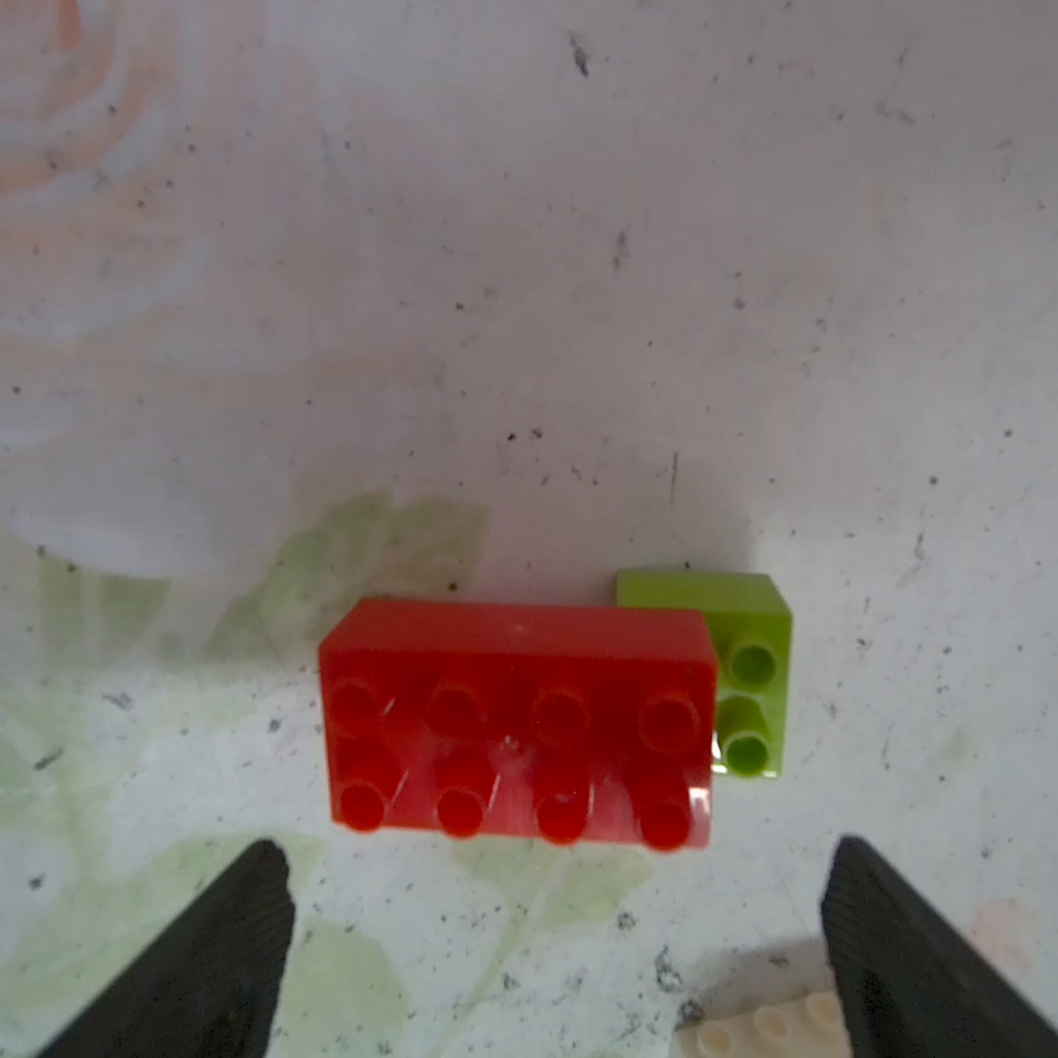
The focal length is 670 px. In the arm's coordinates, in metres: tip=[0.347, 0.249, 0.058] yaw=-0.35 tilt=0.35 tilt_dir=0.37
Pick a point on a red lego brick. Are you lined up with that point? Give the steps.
Red lego brick: at (505, 720)
Going straight down, the gripper lands at: (536, 797)
Error right in the picture ≈ -0.004 m
Error up in the picture ≈ 0.011 m
Picture right, in the arm's axes = (cos(yaw), sin(yaw)) = (cos(-0.35), sin(-0.35)) = (0.939, -0.343)
Picture up, in the arm's axes = (-sin(yaw), cos(yaw)) = (0.343, 0.939)
Move = error right × picture right + error up × picture up = -0.004 × (0.939, -0.343) + 0.011 × (0.343, 0.939) = (0.000, 0.012) m
Target = tip + move = (0.347, 0.249) + (0.000, 0.012) = (0.347, 0.261) m
Length of the move = √(0.000² + 0.012²) = 0.012 m
Lined up (within 0.02 m)? 0.012 < 0.02, so yes
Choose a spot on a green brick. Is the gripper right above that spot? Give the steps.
Green brick: at (749, 617)
Going straight down, the gripper lands at: (536, 797)
Error right in the picture ≈ 0.042 m
Error up in the picture ≈ 0.023 m
Picture right, in the arm's axes = (cos(yaw), sin(yaw)) = (cos(-0.35), sin(-0.35)) = (0.939, -0.343)
Picture up, in the arm's axes = (-sin(yaw), cos(yaw)) = (0.343, 0.939)
Move = error right × picture right + error up × picture up = 0.042 × (0.939, -0.343) + 0.023 × (0.343, 0.939) = (0.047, 0.007) m
Target = tip + move = (0.347, 0.249) + (0.047, 0.007) = (0.394, 0.256) m
Length of the move = √(0.047² + 0.007²) = 0.048 m
Lined up (within 0.02 m)? 0.048 ≥ 0.02, so no
